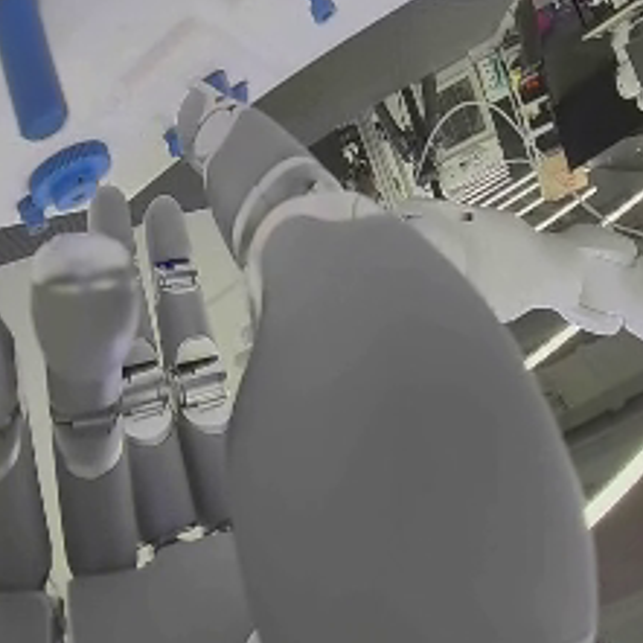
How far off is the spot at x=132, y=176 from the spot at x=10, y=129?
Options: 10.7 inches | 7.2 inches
7.2 inches
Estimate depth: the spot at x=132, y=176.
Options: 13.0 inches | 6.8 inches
13.0 inches
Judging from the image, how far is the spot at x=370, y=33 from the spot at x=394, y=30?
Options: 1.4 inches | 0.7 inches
1.4 inches
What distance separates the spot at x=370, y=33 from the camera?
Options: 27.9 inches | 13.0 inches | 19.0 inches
13.0 inches
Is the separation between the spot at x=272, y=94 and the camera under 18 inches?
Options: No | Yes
Yes
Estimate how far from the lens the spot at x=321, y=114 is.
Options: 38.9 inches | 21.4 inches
21.4 inches
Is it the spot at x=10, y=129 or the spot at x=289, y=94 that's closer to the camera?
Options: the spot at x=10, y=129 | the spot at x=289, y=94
the spot at x=10, y=129
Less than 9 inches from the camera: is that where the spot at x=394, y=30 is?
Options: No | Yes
No
